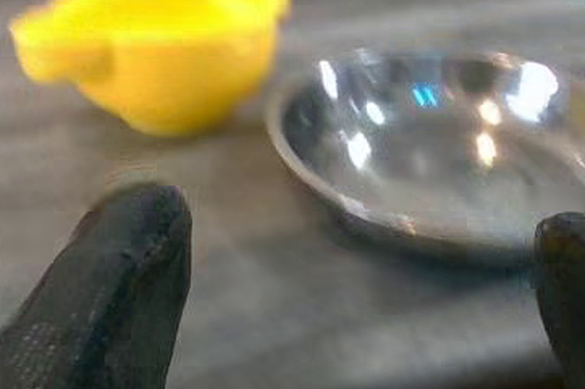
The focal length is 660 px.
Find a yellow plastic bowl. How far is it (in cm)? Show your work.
Position in the image: (167, 47)
Edges: (19, 55), (274, 50)
Size in pixels = √((274 - 19)² + (55 - 50)²) = 255 px
Physical size ≈ 11.2 cm
Depth = focal length · physical size / size in pixels = 660 · 11.2 / 255 = 29.0 cm
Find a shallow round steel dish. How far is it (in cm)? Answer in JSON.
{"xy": [438, 152], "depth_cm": 30.1}
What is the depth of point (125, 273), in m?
0.073
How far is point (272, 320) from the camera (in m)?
0.219
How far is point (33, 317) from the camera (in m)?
0.066
